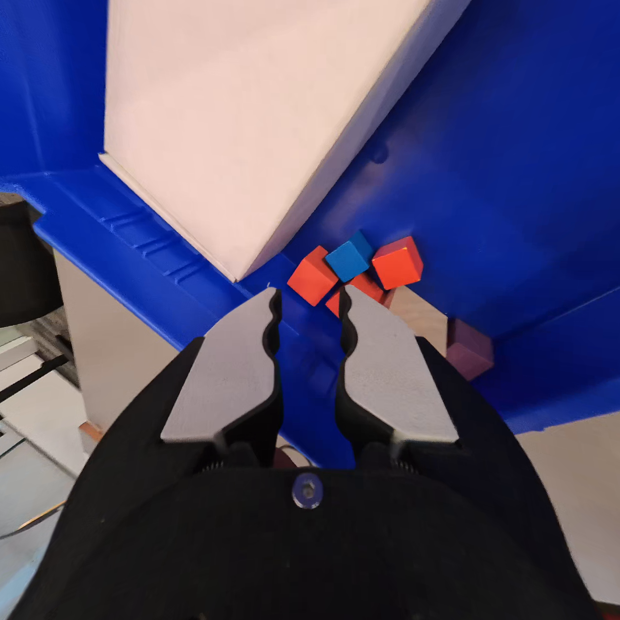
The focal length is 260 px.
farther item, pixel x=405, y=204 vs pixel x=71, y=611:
pixel x=405, y=204
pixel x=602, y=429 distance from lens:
167mm
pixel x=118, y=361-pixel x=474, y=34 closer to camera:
pixel x=474, y=34
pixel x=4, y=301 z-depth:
688mm
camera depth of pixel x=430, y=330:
148mm
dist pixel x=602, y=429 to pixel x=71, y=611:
259mm
